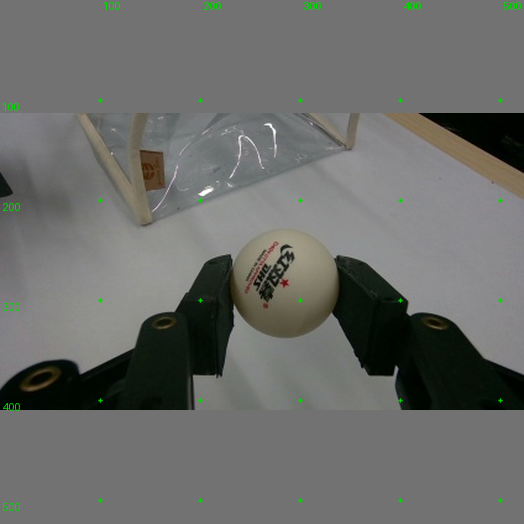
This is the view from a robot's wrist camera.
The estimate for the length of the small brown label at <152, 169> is 2.9 centimetres.
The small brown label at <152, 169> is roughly 1.6 centimetres across.
